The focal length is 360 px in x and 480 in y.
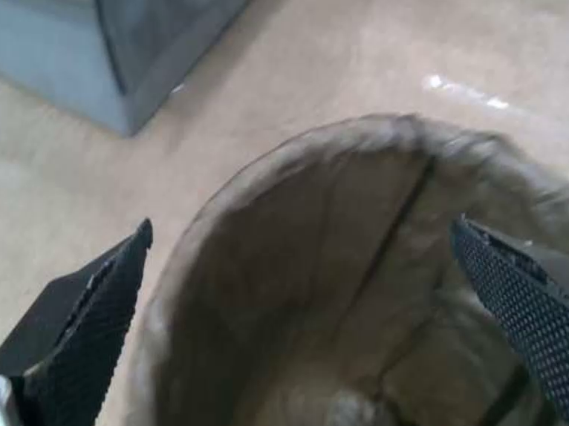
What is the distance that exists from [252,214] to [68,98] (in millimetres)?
502

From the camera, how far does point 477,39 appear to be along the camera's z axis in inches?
32.10

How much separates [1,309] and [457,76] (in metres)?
0.796

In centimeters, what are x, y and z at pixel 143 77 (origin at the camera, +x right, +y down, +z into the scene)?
(-18.7, -13.5, 48.3)

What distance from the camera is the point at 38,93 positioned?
1.949 feet

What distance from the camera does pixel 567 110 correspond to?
0.693 metres

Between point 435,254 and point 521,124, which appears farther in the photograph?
point 521,124

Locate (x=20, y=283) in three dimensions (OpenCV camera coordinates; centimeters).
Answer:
(-31.3, 6.3, 41.9)

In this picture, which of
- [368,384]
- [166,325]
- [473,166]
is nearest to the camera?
[166,325]

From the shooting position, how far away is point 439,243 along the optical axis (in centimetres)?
26.0

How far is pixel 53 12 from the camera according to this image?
48.0cm

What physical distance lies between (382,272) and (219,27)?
545 mm

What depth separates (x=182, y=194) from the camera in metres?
0.530

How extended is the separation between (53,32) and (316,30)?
51.2cm

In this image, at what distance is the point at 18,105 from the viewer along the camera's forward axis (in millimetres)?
588

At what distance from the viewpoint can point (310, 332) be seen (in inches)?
13.22

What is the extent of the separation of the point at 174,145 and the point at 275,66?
0.847 feet

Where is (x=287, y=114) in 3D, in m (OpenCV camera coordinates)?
(0.005, -0.131, 0.658)

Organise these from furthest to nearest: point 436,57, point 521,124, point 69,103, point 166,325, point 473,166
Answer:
1. point 436,57
2. point 521,124
3. point 69,103
4. point 473,166
5. point 166,325

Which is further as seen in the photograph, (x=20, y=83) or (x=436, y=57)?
(x=436, y=57)

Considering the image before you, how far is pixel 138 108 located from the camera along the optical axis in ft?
1.852

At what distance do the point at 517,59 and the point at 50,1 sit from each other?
0.850 metres
